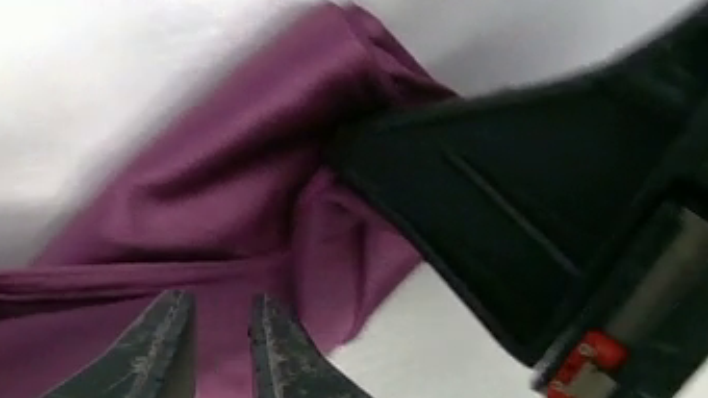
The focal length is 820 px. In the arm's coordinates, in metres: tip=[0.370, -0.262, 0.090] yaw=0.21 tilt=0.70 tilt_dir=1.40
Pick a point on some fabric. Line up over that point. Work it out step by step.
Fabric: at (228, 211)
Going straight down, the gripper lands at: (152, 217)
Error right in the picture ≈ 0.020 m
Error up in the picture ≈ 0.000 m
Picture right, in the arm's axes = (cos(yaw), sin(yaw)) = (cos(0.21), sin(0.21)) = (0.978, 0.208)
Picture up, in the arm's axes = (-sin(yaw), cos(yaw)) = (-0.208, 0.978)
Move = error right × picture right + error up × picture up = 0.020 × (0.978, 0.208) + 0.000 × (-0.208, 0.978) = (0.020, 0.004) m
New position = tip + move = (0.370, -0.262) + (0.020, 0.004) = (0.390, -0.258) m
Length of the move = √(0.020² + 0.004²) = 0.02040 m
Lined up already (within 0.02 m)? 0.02040 ≥ 0.02, so no
